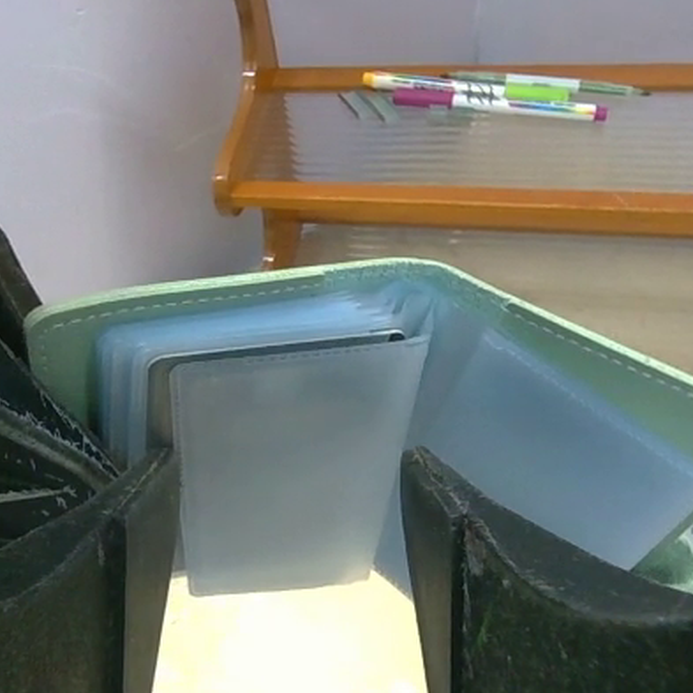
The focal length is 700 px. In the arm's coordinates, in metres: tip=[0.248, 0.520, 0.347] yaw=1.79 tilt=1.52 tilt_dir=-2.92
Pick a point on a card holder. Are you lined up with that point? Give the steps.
Card holder: at (291, 439)
Spot straight below the gripper: (288, 461)
Offset right in the picture ~ 0.001 m
Offset up in the picture ~ 0.003 m
Picture right, in the arm's axes = (cos(yaw), sin(yaw)) = (cos(1.79), sin(1.79)) = (-0.217, 0.976)
Picture up, in the arm's axes = (-sin(yaw), cos(yaw)) = (-0.976, -0.217)
Move = offset right * picture right + offset up * picture up = 0.001 * (-0.217, 0.976) + 0.003 * (-0.976, -0.217) = (-0.003, 0.000) m
Target = tip + move = (0.248, 0.520) + (-0.003, 0.000) = (0.245, 0.520) m
Length of the move = sqrt((-0.003)**2 + 0.000**2) = 0.003 m
Lined up (within 0.02 m)? 0.003 < 0.02, so yes
